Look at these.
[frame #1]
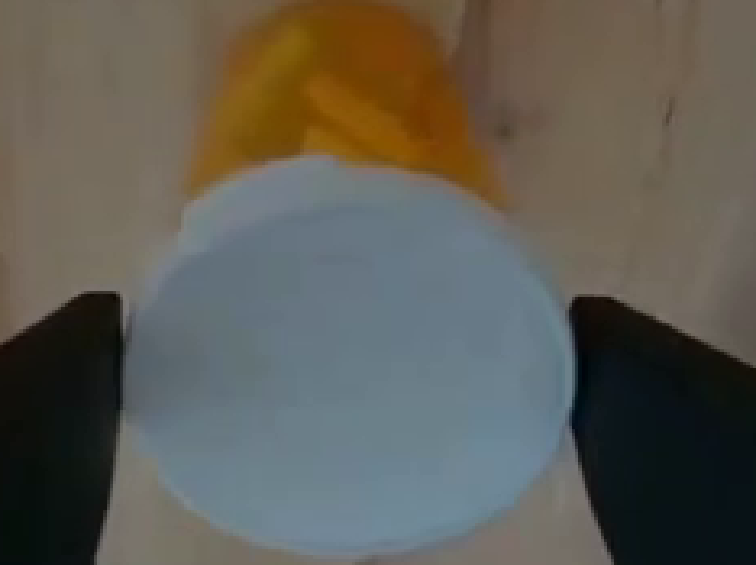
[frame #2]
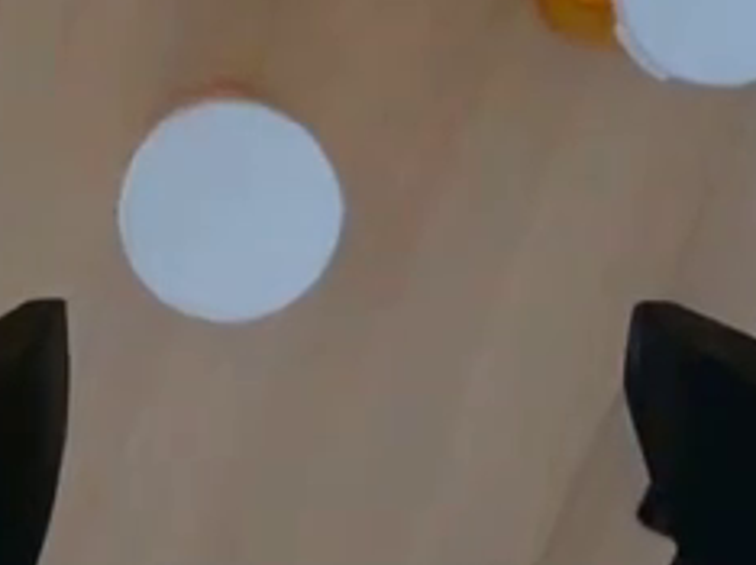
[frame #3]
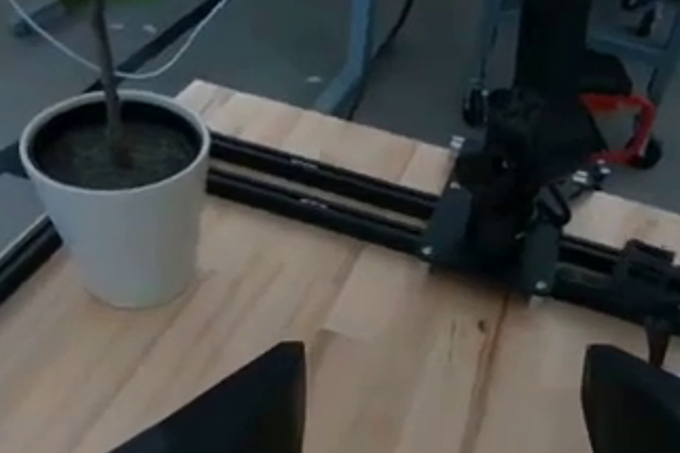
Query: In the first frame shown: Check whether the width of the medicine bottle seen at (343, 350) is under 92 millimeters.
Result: yes
